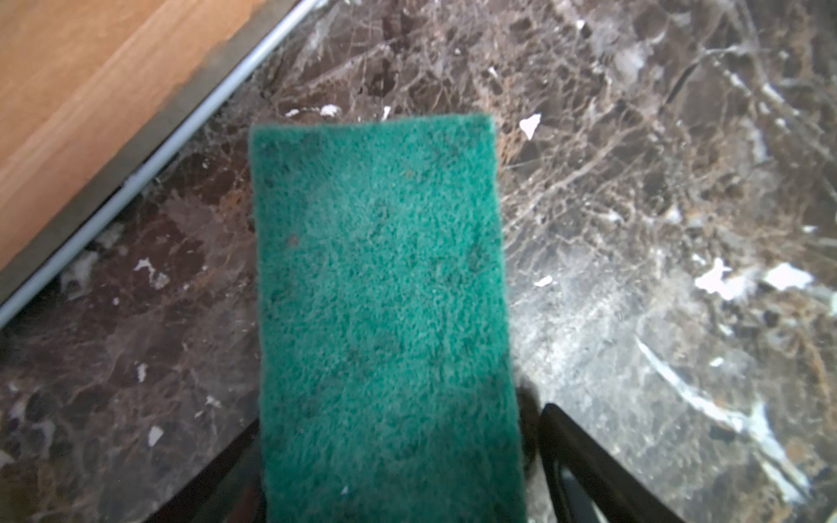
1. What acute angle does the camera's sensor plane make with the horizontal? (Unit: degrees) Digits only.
2
